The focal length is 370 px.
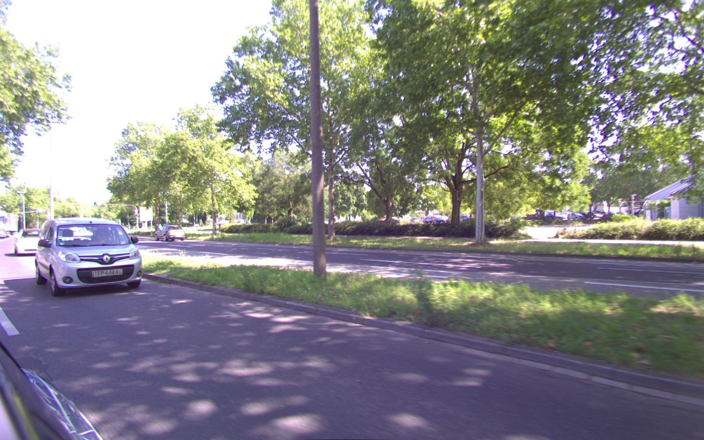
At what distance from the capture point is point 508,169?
29.3 metres

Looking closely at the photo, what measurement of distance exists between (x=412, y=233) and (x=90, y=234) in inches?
955

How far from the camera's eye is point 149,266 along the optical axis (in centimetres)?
1096

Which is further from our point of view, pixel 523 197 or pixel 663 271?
pixel 523 197

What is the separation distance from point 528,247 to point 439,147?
48.2 feet

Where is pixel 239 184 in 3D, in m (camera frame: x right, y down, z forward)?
(-11.15, -3.42, 38.20)

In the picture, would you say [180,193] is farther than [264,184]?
Yes

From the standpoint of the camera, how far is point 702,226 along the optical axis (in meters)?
19.1

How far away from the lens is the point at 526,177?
92.2 feet

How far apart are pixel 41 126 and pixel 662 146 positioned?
3664 cm

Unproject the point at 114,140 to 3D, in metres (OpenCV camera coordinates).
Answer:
(-36.35, -11.97, 57.24)

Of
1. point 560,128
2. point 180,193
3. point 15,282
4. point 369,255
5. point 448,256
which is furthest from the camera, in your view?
point 180,193

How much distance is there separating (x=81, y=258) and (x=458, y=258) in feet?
37.2

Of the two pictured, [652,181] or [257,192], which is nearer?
[257,192]

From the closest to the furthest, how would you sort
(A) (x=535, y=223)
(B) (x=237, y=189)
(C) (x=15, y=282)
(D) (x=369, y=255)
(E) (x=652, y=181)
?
1. (C) (x=15, y=282)
2. (D) (x=369, y=255)
3. (A) (x=535, y=223)
4. (B) (x=237, y=189)
5. (E) (x=652, y=181)

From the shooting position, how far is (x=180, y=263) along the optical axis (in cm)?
1019

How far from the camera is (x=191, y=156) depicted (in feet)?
128

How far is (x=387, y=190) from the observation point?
33456 mm

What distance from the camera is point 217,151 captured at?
37.3m

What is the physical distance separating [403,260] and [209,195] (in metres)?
43.3

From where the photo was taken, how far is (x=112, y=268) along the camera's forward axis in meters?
9.21

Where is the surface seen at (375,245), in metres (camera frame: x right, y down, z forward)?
(1.69, 1.56, 21.61)

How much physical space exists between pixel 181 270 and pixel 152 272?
1.55 meters
